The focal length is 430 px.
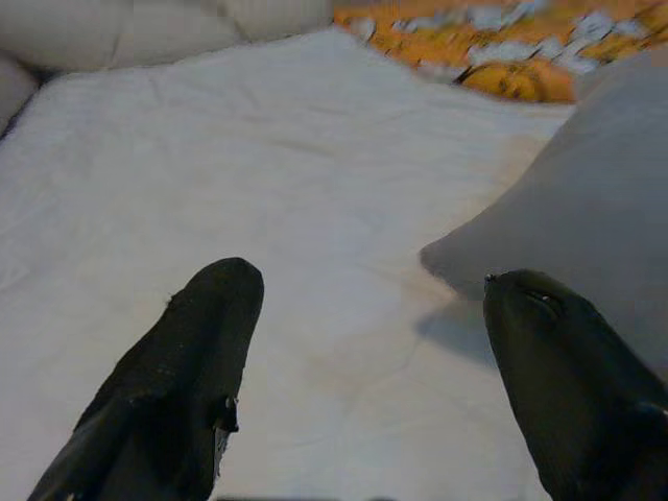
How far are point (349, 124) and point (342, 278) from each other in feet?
1.072

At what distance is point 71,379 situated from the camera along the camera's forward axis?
1.069ft

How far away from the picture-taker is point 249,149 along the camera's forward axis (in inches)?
23.47

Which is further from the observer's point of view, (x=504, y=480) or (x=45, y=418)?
(x=45, y=418)

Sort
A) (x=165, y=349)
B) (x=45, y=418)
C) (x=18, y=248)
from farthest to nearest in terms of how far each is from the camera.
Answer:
(x=18, y=248) > (x=45, y=418) > (x=165, y=349)

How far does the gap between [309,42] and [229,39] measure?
18.7cm

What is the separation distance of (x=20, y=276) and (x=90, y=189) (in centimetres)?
15.8

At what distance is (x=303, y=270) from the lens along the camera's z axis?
0.399 meters

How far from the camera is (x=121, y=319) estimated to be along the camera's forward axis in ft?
1.213

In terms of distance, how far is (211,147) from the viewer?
2.000 feet

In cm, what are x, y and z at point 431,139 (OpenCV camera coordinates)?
(13.0, -15.1, 58.2)

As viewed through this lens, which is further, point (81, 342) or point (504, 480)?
point (81, 342)

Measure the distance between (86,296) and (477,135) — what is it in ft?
1.644

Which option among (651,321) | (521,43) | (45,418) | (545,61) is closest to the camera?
(651,321)

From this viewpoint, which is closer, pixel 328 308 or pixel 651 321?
pixel 651 321

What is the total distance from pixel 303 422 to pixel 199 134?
498 millimetres

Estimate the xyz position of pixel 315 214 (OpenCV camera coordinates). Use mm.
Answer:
(-21, -39, 468)

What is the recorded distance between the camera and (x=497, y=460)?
0.257m

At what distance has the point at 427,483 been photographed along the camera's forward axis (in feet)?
0.817

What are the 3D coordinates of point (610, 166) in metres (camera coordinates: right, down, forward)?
(0.162, -0.050, 0.251)

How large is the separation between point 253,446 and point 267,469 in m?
0.018

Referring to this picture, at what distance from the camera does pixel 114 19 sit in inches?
35.46

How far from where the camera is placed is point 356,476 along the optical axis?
25.4cm
